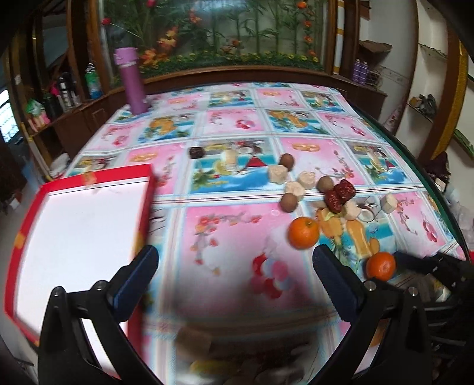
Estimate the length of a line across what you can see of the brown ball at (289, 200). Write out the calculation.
Physical size ≈ 2.2 cm
Edges: (284, 211), (293, 194)
Size in pixels = √((293 - 284)² + (211 - 194)²) = 19 px
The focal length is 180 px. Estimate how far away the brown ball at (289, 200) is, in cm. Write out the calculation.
Depth = focal length · physical size / size in pixels = 180 · 2.2 / 19 = 20.8 cm
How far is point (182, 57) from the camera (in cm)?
99.7
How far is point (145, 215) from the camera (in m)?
0.182
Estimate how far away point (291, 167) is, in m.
0.244
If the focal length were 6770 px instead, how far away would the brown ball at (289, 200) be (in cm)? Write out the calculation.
Depth = focal length · physical size / size in pixels = 6770 · 2.2 / 19 = 783.9 cm
